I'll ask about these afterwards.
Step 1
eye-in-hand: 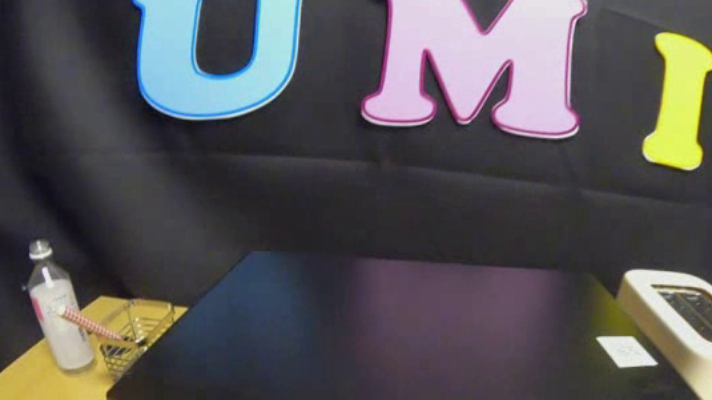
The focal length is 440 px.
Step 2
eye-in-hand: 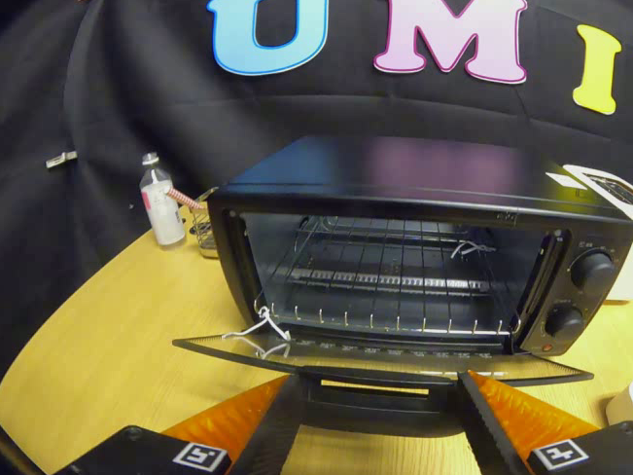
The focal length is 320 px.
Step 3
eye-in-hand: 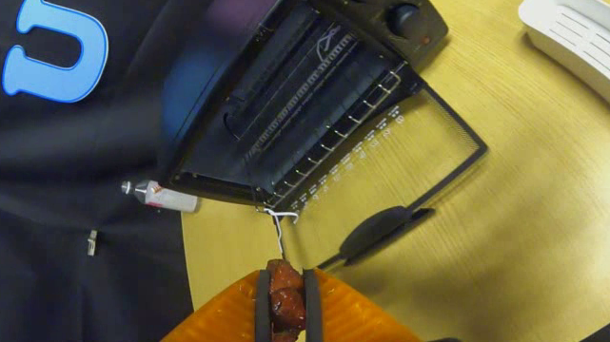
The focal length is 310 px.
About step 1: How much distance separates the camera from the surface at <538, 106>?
~0.660 metres

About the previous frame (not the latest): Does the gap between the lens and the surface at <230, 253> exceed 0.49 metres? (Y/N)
N

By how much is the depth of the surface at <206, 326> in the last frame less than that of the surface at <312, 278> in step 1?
0.223 metres

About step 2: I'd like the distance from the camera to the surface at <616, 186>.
~0.296 metres

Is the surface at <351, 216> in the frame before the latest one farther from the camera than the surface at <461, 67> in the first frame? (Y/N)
N

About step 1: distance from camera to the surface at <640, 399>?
~0.157 metres

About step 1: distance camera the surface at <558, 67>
~0.644 metres

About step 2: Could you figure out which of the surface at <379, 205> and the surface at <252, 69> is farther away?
the surface at <252, 69>

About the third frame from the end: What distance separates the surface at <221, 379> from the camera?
~0.188 metres

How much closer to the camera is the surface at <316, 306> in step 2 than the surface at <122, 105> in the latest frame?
0.400 metres

